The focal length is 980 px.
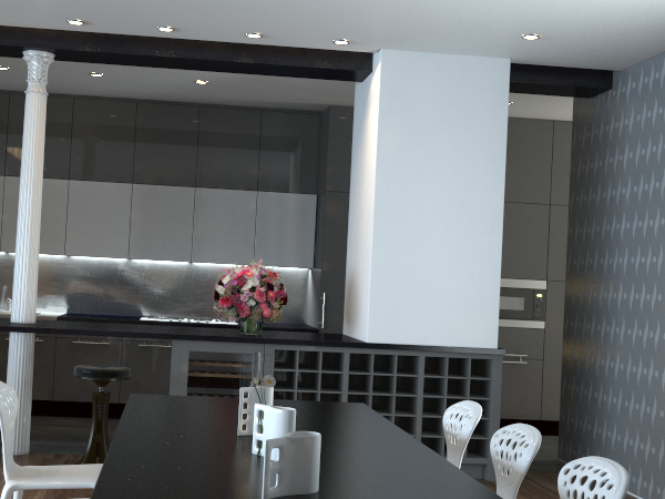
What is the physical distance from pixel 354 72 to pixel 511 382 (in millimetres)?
3639

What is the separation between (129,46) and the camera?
6.94 metres

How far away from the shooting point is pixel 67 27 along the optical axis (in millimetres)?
6639

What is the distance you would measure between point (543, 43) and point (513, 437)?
3.58 meters

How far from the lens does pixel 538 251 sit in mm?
9452

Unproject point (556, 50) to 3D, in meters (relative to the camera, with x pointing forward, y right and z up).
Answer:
(6.81, 1.52, 1.35)

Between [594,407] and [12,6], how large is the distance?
5022mm

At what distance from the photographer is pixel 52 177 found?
30.0 ft

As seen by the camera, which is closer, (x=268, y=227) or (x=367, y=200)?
(x=367, y=200)

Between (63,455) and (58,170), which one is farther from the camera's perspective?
(58,170)

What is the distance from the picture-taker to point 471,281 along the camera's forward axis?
23.0ft

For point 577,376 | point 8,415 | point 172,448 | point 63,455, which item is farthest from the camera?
point 577,376

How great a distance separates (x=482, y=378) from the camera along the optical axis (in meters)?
7.05

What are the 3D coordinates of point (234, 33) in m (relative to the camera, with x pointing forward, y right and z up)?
(6.66, -0.67, 1.47)

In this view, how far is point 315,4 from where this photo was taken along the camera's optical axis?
5.90 metres

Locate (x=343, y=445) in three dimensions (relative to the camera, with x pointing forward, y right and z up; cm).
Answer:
(372, 4, -74)

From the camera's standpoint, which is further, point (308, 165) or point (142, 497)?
point (308, 165)

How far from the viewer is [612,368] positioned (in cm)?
724

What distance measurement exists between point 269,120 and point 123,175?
1.51 meters

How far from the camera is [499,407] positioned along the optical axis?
23.2 feet

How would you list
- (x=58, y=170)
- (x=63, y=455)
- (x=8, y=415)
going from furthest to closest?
(x=58, y=170)
(x=63, y=455)
(x=8, y=415)

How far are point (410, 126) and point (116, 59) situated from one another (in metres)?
2.20

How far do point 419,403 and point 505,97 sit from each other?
2.25 m
